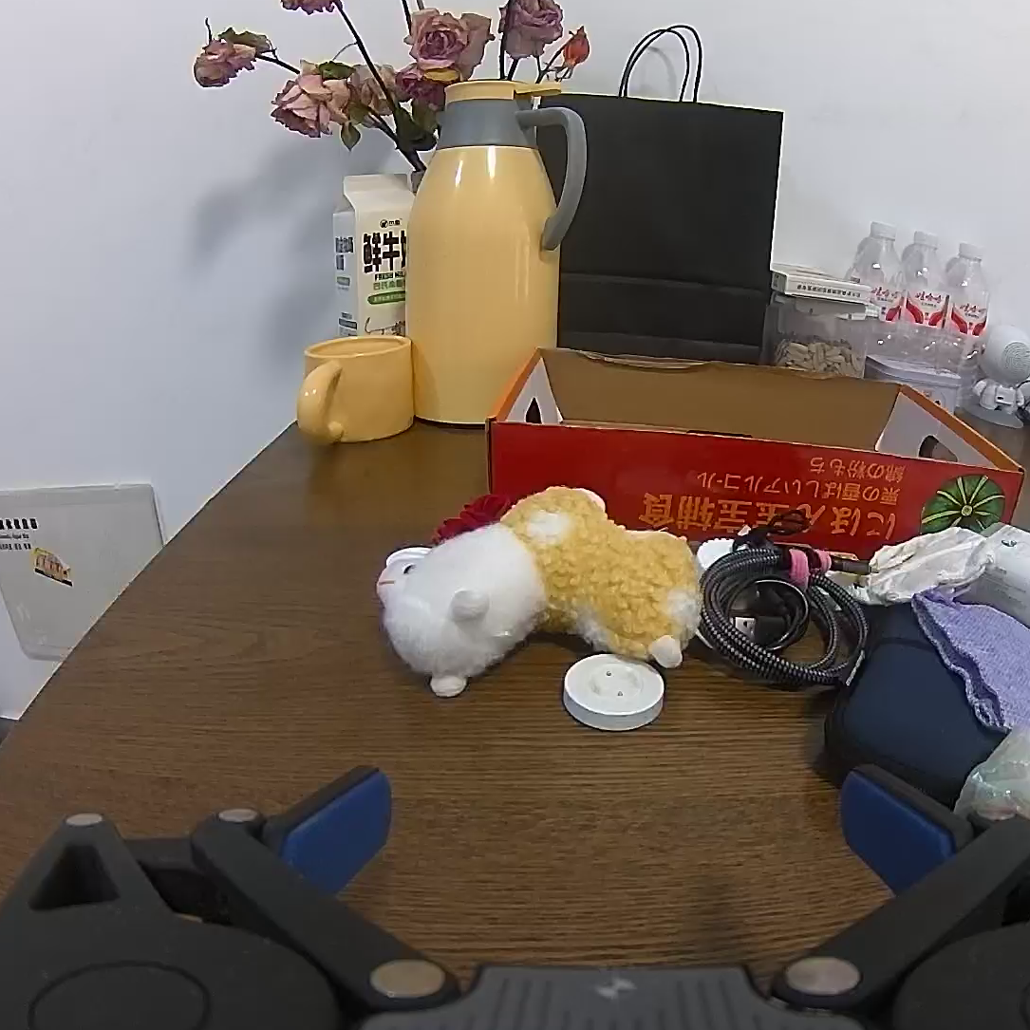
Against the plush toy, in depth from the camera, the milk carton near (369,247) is farther.
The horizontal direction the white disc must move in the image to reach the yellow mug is left.
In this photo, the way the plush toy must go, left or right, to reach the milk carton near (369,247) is left.
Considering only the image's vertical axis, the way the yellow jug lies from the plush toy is up.
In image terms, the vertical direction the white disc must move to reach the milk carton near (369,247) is up.
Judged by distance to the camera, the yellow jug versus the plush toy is farther.
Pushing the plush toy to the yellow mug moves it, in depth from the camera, farther
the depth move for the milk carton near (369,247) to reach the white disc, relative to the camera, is closer
